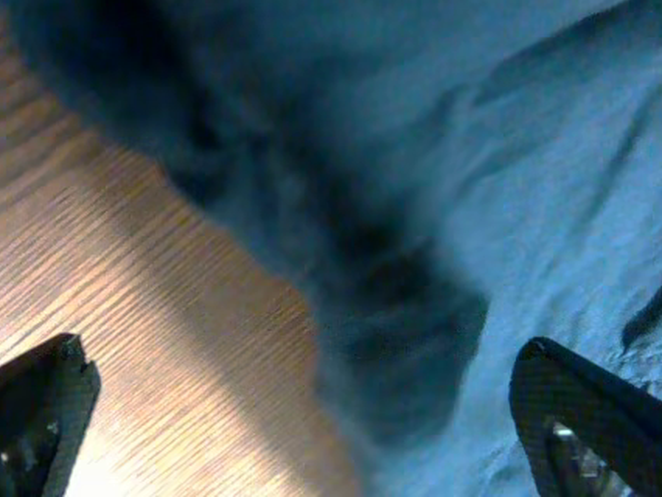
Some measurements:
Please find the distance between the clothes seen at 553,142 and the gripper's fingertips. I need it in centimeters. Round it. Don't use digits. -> ten centimetres
